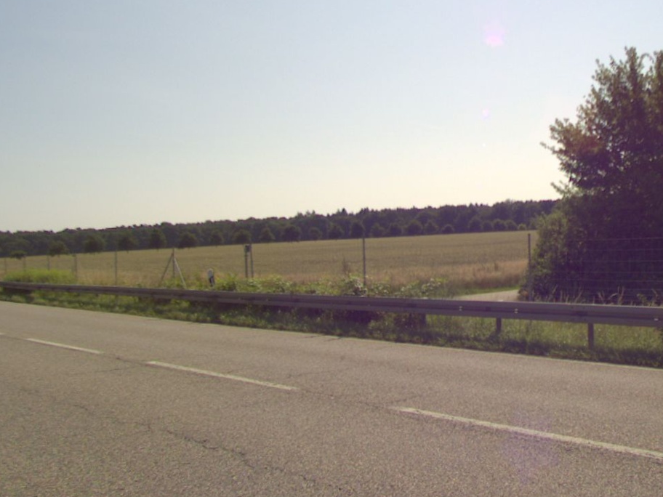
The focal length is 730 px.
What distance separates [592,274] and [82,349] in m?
12.3

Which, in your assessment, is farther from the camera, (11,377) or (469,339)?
(469,339)

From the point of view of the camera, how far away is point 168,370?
37.2 feet

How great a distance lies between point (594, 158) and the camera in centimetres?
1962

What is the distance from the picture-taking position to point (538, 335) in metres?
12.5

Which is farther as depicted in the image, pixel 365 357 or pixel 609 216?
pixel 609 216

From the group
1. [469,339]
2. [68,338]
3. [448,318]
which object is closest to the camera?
[469,339]

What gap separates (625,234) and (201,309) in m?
12.1

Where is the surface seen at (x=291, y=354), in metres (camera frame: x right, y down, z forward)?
(-0.63, 1.77, 12.85)

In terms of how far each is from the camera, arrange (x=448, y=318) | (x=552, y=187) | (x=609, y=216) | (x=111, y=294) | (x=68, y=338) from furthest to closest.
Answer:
(x=111, y=294) → (x=552, y=187) → (x=609, y=216) → (x=68, y=338) → (x=448, y=318)

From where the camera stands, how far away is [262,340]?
15.6 m

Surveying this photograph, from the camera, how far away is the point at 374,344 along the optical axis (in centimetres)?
1379

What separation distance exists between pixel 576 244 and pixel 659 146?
4.19m

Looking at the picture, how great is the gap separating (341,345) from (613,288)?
26.6 feet

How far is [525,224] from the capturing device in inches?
819

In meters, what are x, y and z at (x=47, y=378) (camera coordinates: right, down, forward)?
(-3.85, 1.77, 10.97)

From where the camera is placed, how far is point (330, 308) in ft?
53.9

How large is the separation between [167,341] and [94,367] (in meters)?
3.68

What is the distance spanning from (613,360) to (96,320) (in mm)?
17578

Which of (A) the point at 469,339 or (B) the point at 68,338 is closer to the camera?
(A) the point at 469,339

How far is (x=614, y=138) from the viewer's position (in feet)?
66.1

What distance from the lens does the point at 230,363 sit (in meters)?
11.9

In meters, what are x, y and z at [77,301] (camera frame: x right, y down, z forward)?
(-9.63, 2.02, 30.54)
